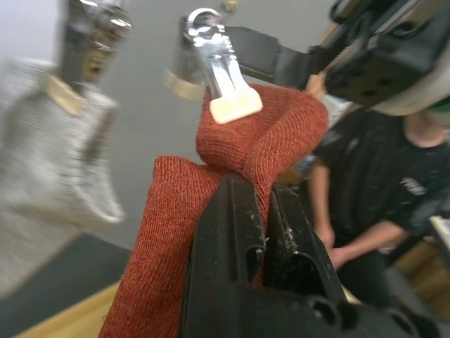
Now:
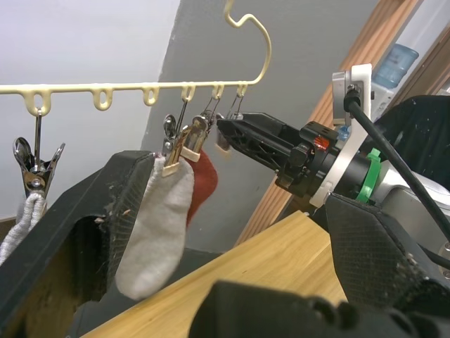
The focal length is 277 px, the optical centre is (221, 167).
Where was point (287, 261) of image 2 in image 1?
hidden
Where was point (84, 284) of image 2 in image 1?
on the gripper
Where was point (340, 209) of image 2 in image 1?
on the gripper
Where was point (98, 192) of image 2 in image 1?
on the gripper
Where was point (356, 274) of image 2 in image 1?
on the gripper
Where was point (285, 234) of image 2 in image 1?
hidden
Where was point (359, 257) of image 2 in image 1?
on the gripper
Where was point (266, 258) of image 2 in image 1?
hidden
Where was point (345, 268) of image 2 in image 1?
on the gripper
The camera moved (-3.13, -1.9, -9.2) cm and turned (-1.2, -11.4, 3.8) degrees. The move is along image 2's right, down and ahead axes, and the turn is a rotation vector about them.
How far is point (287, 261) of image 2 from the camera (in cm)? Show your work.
In image 1: hidden, so can't triangulate
Estimated depth: about 44.4 cm
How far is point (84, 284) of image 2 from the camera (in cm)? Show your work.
In image 1: it moves with the camera, so can't triangulate
Estimated depth: about 6.8 cm
